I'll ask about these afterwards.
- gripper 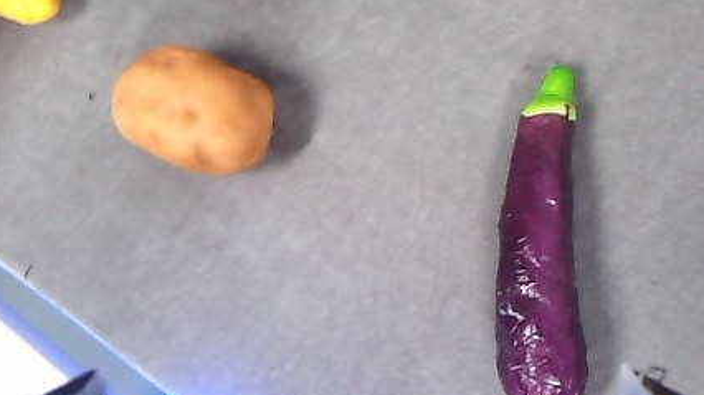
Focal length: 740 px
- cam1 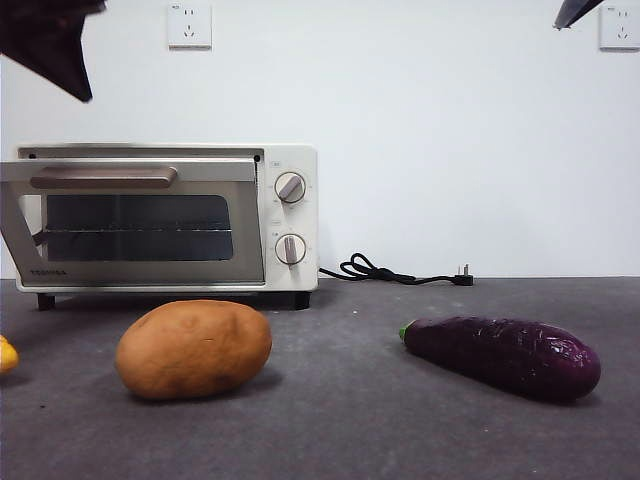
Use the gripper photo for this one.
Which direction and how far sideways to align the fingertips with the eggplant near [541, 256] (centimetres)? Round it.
right by 8 cm
